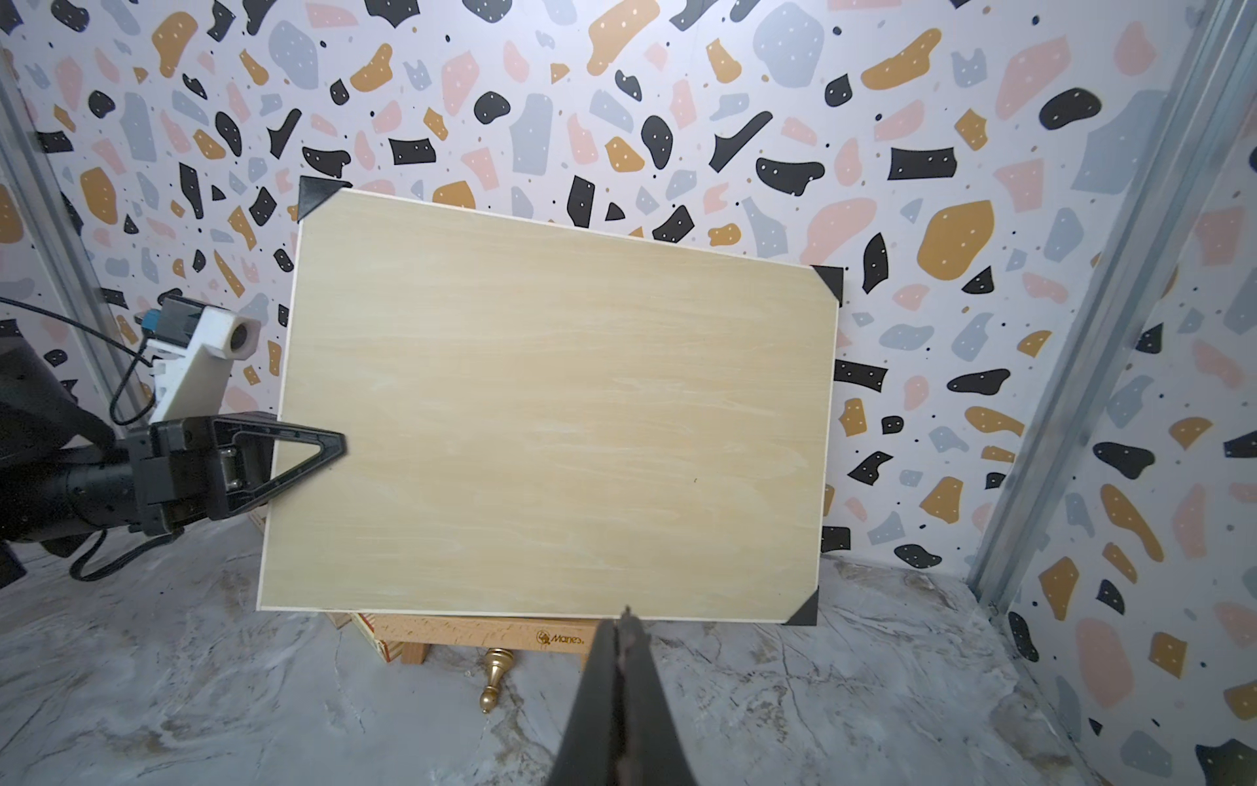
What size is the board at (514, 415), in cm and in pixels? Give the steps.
True span ≈ 42.3 cm
Edge pixels: (281, 397), (826, 439)
Apparent span = √((826 - 281)² + (439 - 397)²) = 547 px
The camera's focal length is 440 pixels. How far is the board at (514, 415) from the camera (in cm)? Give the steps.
Distance from the camera = focal length · true span / apparent span = 440 · 42.3 / 547 = 34.0 cm
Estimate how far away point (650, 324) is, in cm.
35.6
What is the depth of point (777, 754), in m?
0.33
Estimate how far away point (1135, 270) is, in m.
0.35
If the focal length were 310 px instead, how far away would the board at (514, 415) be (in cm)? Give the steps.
Distance from the camera = focal length · true span / apparent span = 310 · 42.3 / 547 = 24.0 cm
